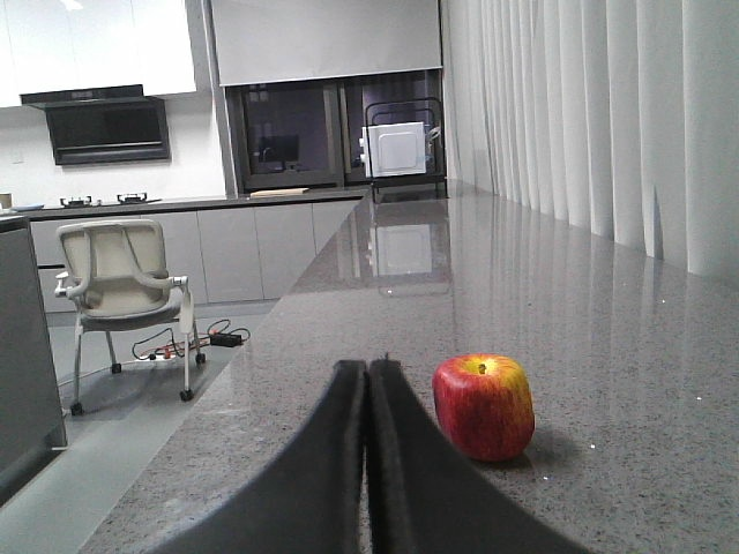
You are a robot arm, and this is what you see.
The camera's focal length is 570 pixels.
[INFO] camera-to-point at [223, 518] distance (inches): 2.5
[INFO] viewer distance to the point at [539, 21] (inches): 65.1
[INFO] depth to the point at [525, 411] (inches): 15.2
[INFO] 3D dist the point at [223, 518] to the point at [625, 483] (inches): 14.4
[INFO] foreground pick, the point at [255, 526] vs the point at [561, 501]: point at [255, 526]
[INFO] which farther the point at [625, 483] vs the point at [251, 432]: point at [251, 432]
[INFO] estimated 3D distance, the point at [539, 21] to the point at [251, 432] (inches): 61.3
